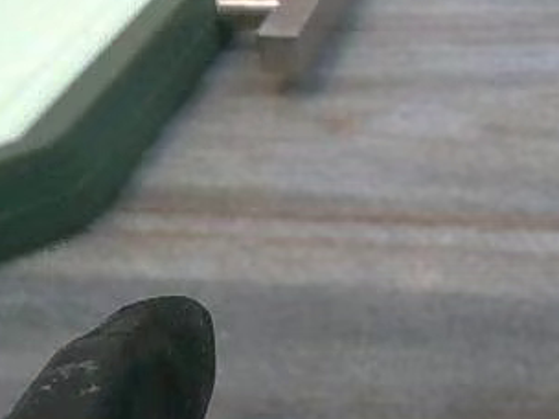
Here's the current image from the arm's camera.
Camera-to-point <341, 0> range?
21.5 cm
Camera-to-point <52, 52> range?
17.4 cm
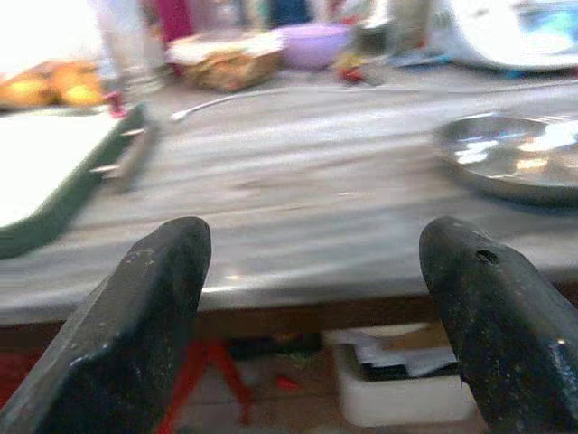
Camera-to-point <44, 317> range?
21.2 cm
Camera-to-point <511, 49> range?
53.5 cm
